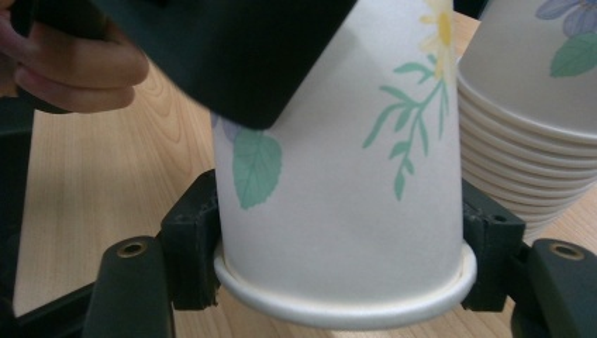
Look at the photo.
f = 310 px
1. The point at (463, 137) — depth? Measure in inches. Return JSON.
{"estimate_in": 5.1}
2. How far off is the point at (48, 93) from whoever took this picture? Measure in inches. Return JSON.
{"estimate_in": 5.2}
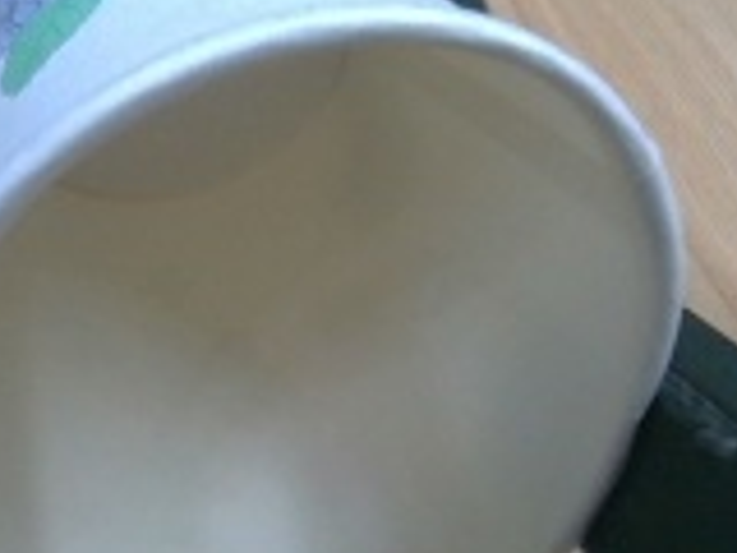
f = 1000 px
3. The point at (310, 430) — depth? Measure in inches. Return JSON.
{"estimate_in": 4.1}
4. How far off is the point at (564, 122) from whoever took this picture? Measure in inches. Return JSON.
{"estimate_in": 3.1}
